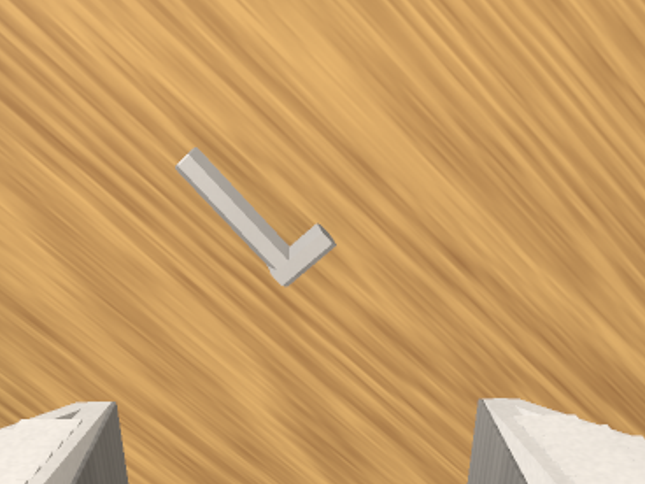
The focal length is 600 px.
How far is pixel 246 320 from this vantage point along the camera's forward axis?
0.497 ft

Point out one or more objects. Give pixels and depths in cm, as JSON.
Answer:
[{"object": "hex key", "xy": [253, 223], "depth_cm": 13.8}]

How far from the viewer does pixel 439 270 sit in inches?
5.88

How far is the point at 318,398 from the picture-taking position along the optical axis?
158 millimetres

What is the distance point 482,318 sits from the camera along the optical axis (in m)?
0.153

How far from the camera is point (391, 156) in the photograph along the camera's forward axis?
0.142 meters
